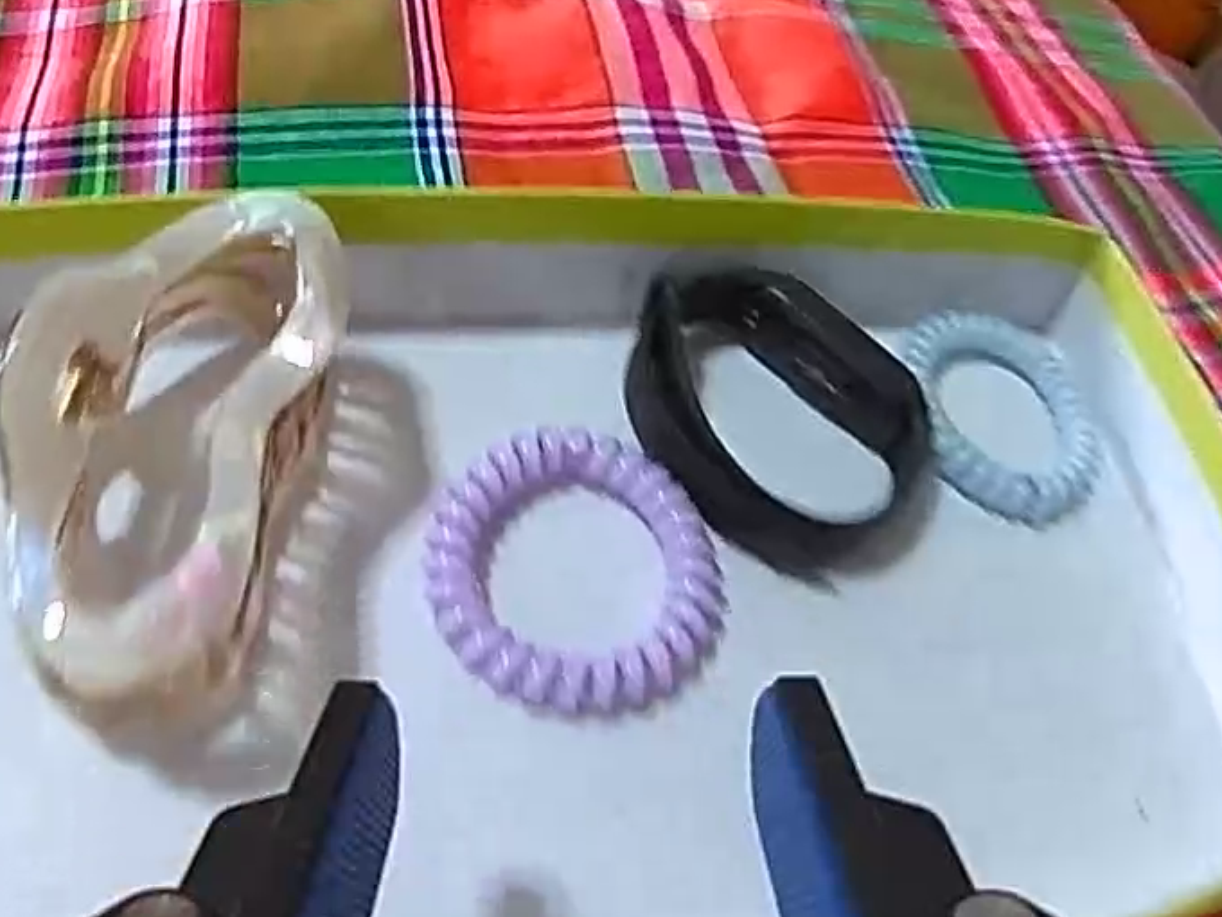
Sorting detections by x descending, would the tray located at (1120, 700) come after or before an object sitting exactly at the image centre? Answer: before
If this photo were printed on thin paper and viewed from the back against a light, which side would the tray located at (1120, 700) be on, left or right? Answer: left
